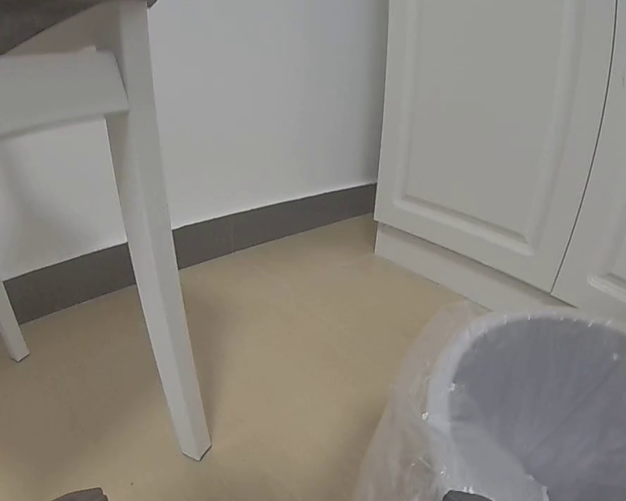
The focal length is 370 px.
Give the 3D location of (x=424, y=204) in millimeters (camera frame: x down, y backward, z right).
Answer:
(-93, -721, 220)

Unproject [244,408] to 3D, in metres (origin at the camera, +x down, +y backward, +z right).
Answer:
(0.196, -0.421, -0.084)

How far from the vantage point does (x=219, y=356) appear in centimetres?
51.1

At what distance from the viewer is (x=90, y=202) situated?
0.592m

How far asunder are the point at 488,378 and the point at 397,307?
1.511 ft

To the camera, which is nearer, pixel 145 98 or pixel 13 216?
pixel 145 98

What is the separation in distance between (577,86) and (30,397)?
2.936ft

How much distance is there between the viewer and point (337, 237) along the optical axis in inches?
37.76

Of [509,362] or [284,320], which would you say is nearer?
[509,362]

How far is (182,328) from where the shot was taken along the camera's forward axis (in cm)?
29.0

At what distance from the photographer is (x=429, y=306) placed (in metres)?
0.676

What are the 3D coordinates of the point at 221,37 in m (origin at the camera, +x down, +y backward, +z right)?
(-0.423, -0.664, -0.166)

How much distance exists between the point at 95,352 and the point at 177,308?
1.084 ft

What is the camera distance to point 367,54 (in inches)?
36.59

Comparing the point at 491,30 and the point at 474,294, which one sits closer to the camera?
the point at 491,30

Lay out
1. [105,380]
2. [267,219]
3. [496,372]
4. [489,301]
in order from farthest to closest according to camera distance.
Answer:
[267,219]
[489,301]
[105,380]
[496,372]

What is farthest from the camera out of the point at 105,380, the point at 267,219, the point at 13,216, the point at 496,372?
the point at 267,219

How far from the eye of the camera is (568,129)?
48.7 centimetres

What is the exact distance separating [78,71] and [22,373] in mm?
497

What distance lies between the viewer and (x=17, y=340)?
451 millimetres

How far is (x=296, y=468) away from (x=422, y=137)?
603 mm

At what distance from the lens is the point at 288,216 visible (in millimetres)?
924

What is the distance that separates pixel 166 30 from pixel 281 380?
2.065ft
